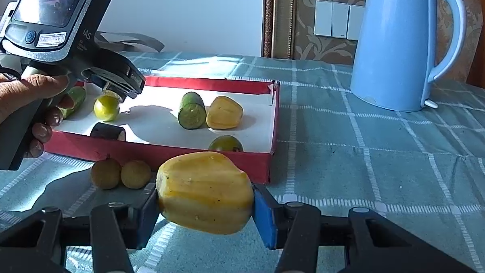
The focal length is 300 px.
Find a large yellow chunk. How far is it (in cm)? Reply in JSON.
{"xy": [204, 192], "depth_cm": 12.3}
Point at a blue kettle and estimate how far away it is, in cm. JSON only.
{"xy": [394, 74], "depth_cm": 41.4}
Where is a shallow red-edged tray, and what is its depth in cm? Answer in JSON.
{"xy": [65, 143], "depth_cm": 30.5}
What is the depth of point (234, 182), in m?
0.125
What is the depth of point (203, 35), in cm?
84.6
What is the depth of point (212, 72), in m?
0.590
